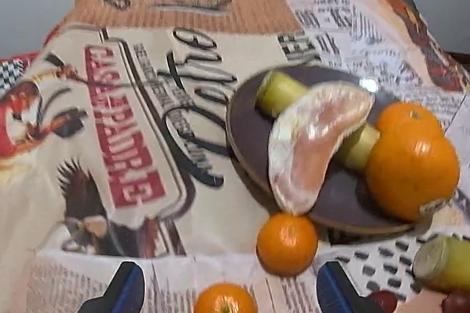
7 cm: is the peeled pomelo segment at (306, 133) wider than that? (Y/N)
N.
